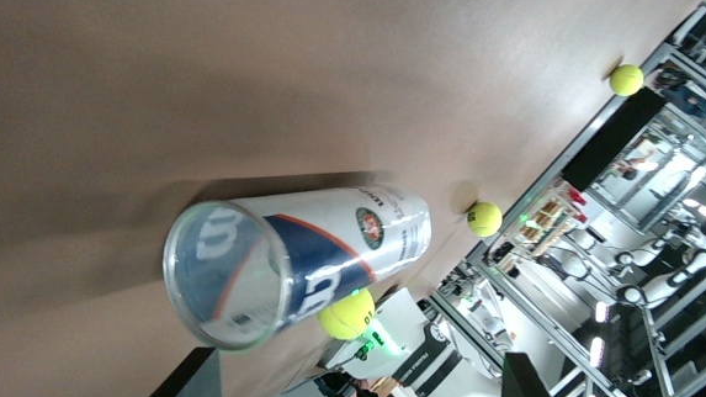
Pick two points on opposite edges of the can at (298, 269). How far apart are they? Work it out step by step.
Real size ~ 6.9 cm
Edges: (291, 194), (304, 317)
Size in pixels = sqrt((304 - 291)**2 + (317 - 194)**2) = 124 px
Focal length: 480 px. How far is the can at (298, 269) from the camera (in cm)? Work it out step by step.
Distance = focal length * real size / size in pixels = 480 * 6.9 / 124 = 26.7 cm
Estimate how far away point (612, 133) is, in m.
1.88
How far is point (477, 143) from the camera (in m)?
0.59
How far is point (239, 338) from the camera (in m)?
0.25
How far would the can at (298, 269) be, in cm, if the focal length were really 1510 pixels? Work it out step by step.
Distance = focal length * real size / size in pixels = 1510 * 6.9 / 124 = 84.0 cm
